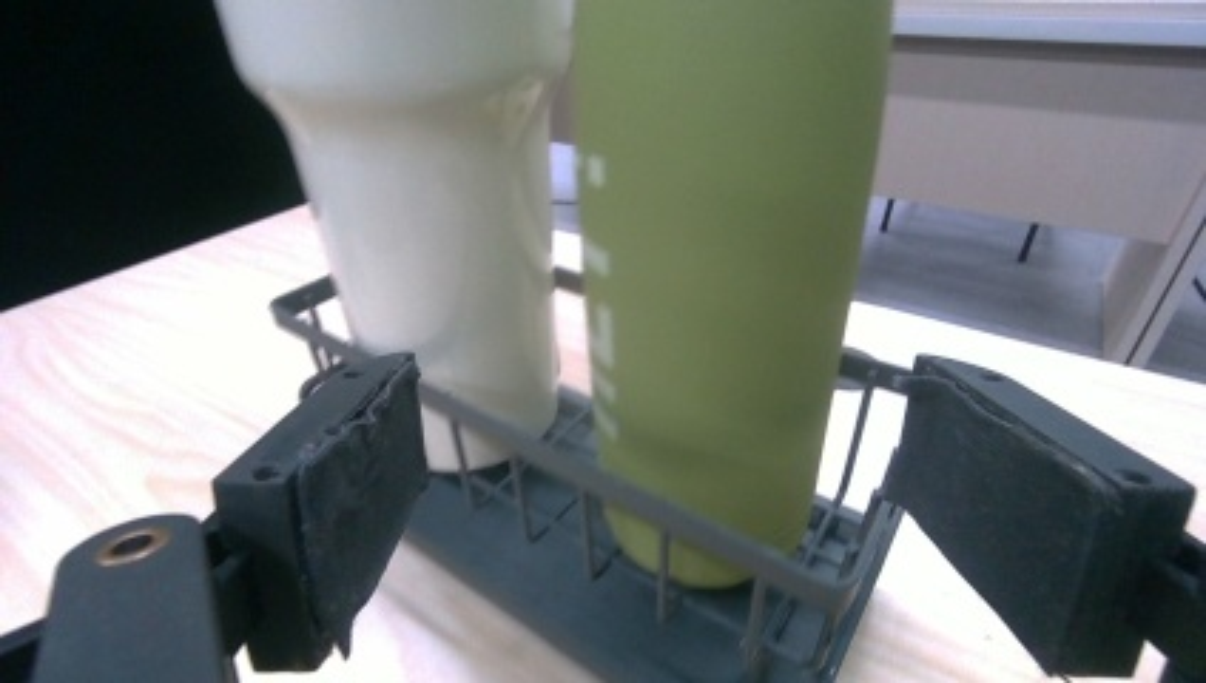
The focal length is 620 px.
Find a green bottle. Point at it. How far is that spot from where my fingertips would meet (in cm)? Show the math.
Where the fingertips would meet: pixel (650, 377), depth ≈ 11.2 cm
Green bottle: pixel (729, 89), depth ≈ 11.3 cm
Forward = object depth − fingertip depth = 11.3 − 11.2 = 0.1 cm
Right of the fingertips ≈ 1.4 cm
Down from the fingertips ≈ -5.2 cm
Straight-line distance = √(forward² + right² + down²) = √(0.1² + 1.4² + (-5.2)²) = 5.4 cm
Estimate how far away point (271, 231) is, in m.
0.565
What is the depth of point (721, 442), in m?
0.156
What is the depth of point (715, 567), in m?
0.181
